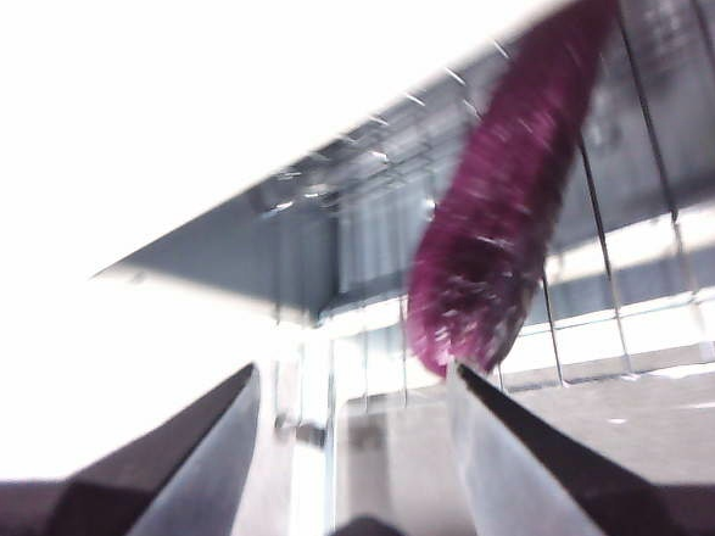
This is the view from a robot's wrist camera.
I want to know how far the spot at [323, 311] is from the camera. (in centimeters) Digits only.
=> 35
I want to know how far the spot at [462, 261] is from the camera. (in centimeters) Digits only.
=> 18
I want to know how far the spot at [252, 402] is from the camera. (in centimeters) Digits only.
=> 11
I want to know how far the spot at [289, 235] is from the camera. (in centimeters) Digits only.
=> 35
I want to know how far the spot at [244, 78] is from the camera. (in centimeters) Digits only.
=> 15
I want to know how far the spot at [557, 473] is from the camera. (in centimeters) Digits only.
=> 7
